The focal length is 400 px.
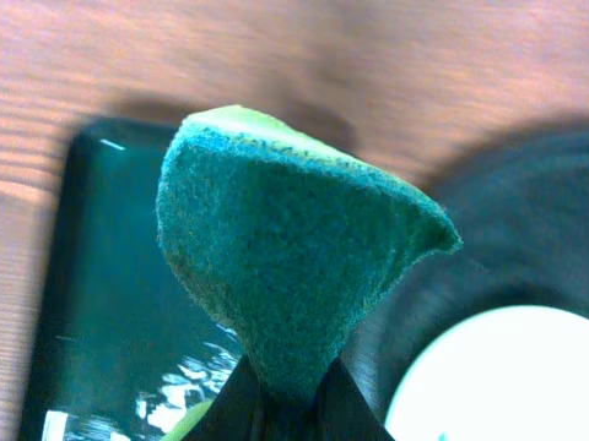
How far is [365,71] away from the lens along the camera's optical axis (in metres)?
0.28

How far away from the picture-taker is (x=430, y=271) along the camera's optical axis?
0.27 m

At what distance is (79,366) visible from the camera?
25.9cm

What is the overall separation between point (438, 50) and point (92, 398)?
334mm

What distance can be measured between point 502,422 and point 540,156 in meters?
0.18

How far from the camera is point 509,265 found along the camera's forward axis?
0.885 ft

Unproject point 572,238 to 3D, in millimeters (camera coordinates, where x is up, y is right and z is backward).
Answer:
(-12, 190, -272)

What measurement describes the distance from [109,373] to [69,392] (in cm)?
2.9

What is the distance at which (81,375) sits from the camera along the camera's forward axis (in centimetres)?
25.8

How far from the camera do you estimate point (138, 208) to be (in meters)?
0.27

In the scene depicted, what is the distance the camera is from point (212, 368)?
26.2 centimetres

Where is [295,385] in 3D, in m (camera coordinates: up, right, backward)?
(-0.031, 0.000, -0.074)

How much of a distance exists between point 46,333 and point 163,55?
20.1cm

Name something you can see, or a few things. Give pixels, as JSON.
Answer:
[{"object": "green sponge", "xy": [287, 233]}]

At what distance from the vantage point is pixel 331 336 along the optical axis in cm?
7.3
